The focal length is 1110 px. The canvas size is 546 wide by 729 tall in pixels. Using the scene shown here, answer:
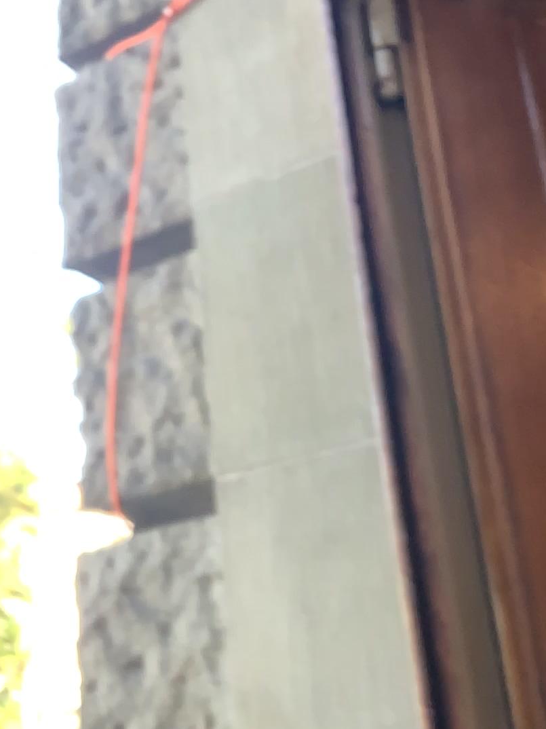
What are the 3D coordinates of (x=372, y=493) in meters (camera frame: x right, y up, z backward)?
(0.15, -0.19, -1.65)

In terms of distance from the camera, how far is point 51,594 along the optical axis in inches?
82.6

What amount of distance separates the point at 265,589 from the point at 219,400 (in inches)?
12.6

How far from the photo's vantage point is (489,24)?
1.57m

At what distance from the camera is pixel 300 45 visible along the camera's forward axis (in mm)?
1914

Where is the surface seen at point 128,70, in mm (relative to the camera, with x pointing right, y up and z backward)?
(-296, 600, -2229)

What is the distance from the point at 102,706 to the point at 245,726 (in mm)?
347

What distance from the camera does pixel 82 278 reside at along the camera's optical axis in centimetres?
220

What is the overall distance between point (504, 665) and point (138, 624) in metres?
0.78

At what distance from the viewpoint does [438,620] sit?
1.39 m

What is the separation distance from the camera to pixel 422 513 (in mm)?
1440

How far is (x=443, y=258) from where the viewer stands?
4.84 feet

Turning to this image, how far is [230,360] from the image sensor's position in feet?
6.06

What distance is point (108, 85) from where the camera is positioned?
2261 mm

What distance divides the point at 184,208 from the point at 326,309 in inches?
17.4

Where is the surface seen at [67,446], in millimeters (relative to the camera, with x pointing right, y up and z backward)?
(-393, -157, -2118)

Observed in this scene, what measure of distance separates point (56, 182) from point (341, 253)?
2.66ft
